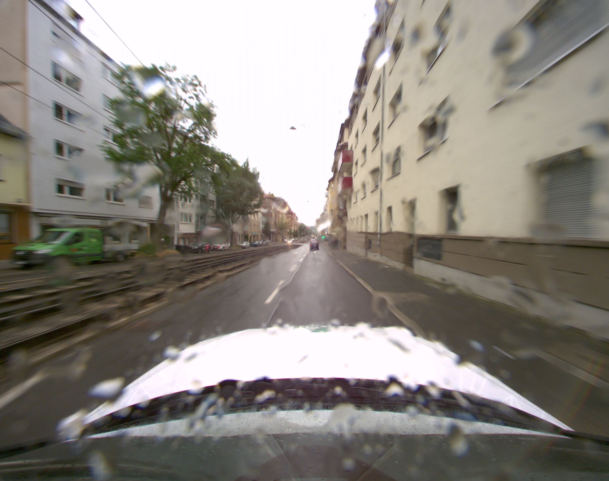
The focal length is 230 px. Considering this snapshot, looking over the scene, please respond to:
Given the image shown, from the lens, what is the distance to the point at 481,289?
544 centimetres

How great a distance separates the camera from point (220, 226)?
1690 inches

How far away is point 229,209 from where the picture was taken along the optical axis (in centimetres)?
3749

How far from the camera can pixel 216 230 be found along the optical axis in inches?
1694

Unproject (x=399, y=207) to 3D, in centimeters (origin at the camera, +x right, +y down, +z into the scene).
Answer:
(435, -151, 1098)

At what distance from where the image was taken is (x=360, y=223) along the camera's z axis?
68.7ft

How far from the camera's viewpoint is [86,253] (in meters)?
13.9

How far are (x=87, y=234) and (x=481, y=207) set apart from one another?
19713 mm

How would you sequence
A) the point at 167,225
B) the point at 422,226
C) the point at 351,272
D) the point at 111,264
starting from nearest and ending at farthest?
the point at 422,226 < the point at 351,272 < the point at 111,264 < the point at 167,225

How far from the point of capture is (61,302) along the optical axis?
5.80 metres

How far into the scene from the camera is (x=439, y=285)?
274 inches

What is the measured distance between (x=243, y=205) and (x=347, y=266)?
2920 cm

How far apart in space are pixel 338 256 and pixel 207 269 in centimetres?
1193

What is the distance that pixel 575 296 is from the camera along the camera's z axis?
345 cm

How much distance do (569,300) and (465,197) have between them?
10.7 ft

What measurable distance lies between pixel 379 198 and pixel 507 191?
9.89m

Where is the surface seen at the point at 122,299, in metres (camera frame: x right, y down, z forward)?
(-5.24, 1.67, 6.42)

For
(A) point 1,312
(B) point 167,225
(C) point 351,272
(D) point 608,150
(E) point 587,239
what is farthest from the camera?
(B) point 167,225

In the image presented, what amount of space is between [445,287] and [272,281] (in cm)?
568

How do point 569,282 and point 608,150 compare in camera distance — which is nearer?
point 608,150

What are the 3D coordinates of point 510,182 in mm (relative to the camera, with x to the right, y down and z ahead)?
(4154, -1160, 4696)

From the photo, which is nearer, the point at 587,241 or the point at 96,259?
the point at 587,241
